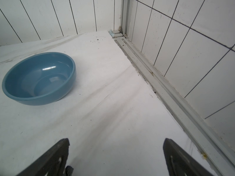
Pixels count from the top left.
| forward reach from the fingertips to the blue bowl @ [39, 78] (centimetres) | 13.9 |
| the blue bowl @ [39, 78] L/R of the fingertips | left |
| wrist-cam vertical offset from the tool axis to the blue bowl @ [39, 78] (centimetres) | up 0.8 |
